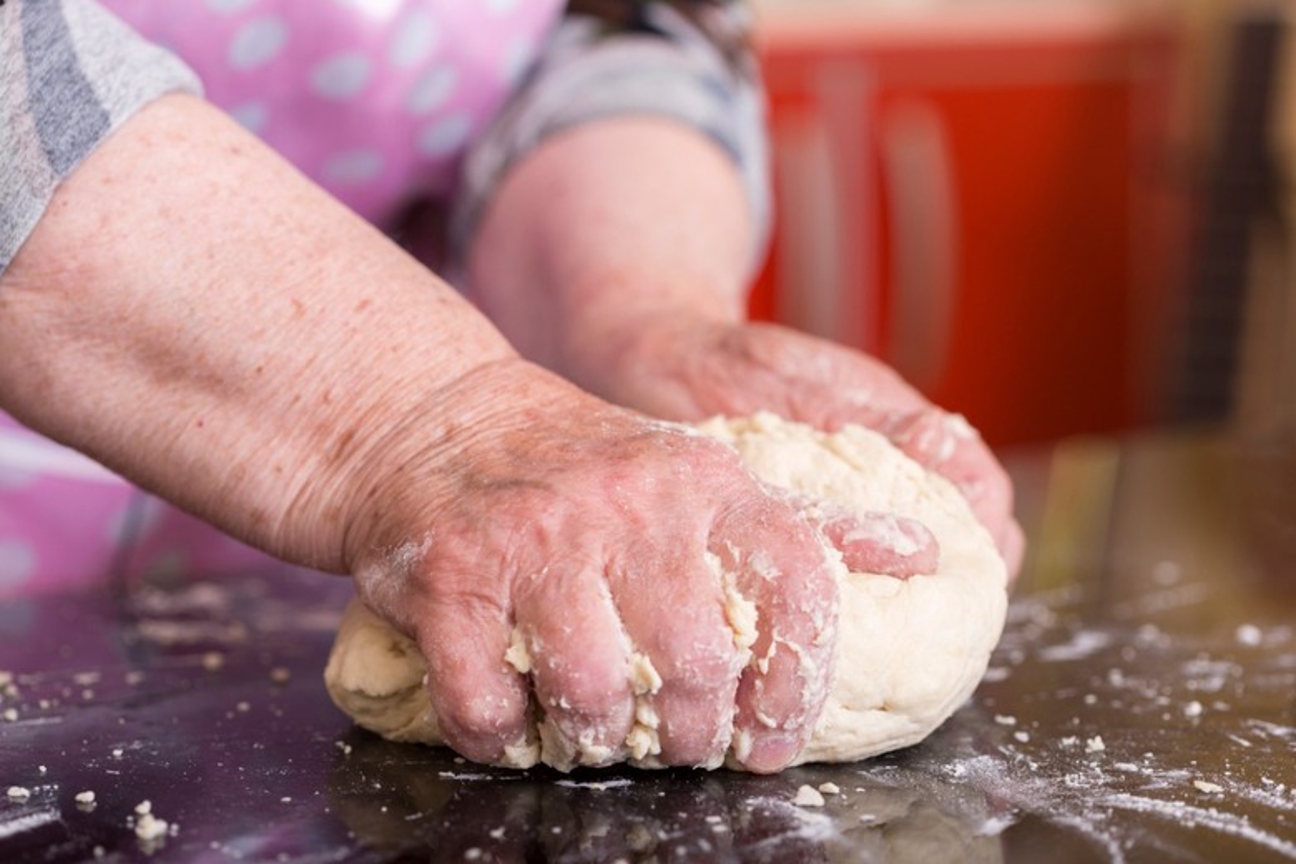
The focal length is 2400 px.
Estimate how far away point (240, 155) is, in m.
0.673
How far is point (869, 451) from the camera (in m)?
0.743
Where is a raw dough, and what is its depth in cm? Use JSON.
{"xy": [873, 633], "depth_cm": 67.0}
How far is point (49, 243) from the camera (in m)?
0.646
